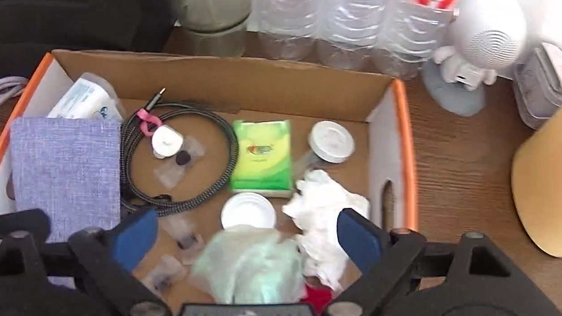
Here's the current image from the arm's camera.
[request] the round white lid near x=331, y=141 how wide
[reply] 4.2 centimetres
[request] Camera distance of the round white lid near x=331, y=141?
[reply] 28.7 centimetres
